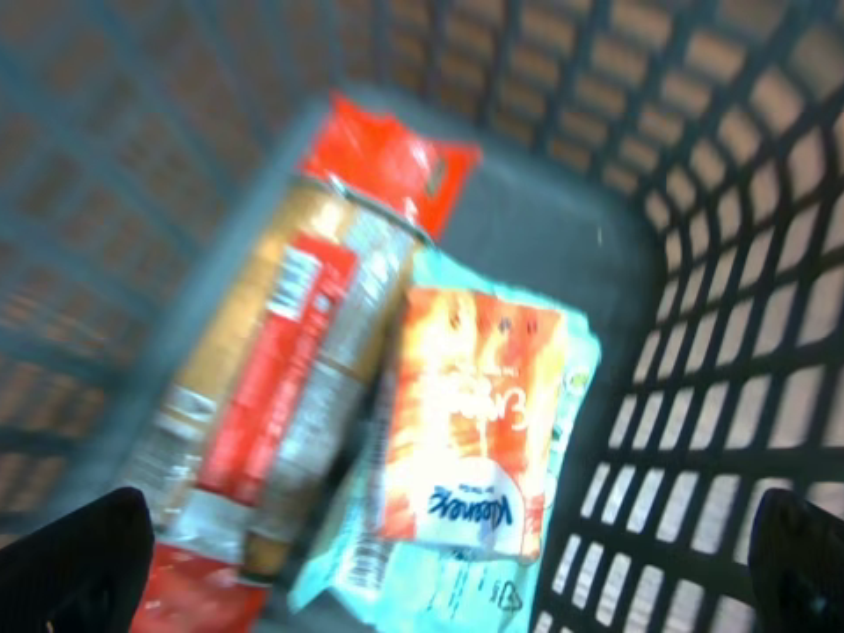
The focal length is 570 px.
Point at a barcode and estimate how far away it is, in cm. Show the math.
Position in the image: (303, 264)
Edge pixels: (282, 316), (305, 253)
Size in the image = sqrt((305 - 282)^2 + (316 - 253)^2) = 67 px
Physical size: about 3.2 cm
Depth = focal length * physical size / size in the image = 570 * 3.2 / 67 = 27.2 cm
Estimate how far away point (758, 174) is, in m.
0.25
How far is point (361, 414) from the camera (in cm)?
27.9
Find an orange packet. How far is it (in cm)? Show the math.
Position in the image: (482, 345)
Edge pixels: (457, 546), (489, 296)
Size in the image = sqrt((489 - 457)^2 + (546 - 296)^2) = 252 px
Physical size: about 7.4 cm
Depth = focal length * physical size / size in the image = 570 * 7.4 / 252 = 16.7 cm
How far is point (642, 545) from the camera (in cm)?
21.7
